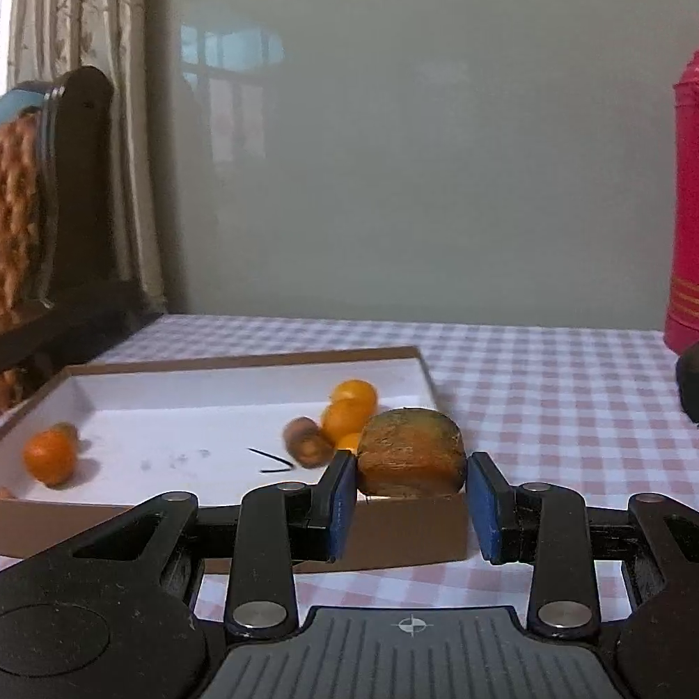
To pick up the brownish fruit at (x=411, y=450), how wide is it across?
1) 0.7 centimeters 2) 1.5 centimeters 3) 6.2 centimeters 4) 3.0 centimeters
4) 3.0 centimeters
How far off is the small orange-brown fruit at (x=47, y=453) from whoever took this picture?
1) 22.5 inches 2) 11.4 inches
2) 11.4 inches
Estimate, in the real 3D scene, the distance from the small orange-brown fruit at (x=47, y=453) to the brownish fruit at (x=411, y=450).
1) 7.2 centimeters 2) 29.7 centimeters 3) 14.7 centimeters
2) 29.7 centimeters
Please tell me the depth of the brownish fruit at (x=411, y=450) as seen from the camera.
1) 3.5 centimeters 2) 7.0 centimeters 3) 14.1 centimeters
3) 14.1 centimeters
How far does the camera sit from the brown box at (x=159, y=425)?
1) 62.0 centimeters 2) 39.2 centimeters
2) 39.2 centimeters
